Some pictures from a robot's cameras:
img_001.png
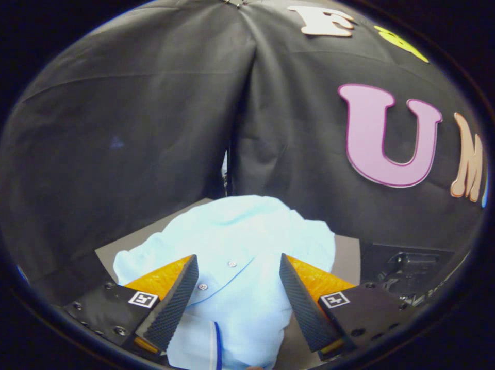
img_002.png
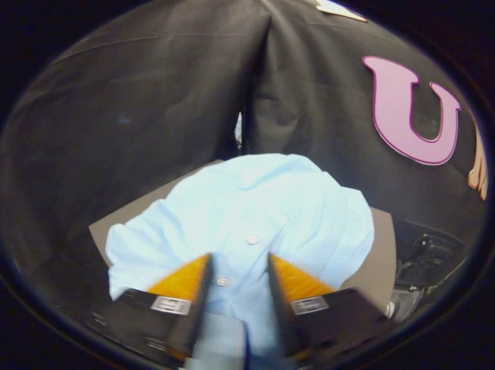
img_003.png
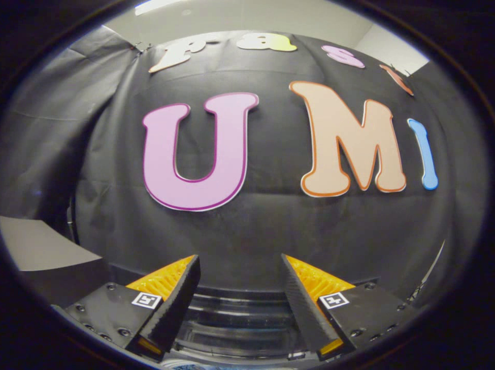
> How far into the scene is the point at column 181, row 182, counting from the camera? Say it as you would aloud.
Thirty-three centimetres
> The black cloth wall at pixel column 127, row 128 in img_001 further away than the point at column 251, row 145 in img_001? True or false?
False
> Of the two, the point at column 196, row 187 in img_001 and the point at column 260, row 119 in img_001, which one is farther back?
The point at column 260, row 119 in img_001
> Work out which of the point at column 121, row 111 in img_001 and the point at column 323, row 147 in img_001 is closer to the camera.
The point at column 121, row 111 in img_001
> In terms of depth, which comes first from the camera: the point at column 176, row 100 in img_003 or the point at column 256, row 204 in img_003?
The point at column 256, row 204 in img_003
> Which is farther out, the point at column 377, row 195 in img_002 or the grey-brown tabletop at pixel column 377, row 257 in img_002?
The point at column 377, row 195 in img_002
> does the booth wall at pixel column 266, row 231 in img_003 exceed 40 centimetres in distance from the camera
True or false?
False
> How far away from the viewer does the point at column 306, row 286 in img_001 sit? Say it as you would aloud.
Nine centimetres
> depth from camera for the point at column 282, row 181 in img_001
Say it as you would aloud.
Fifty-three centimetres
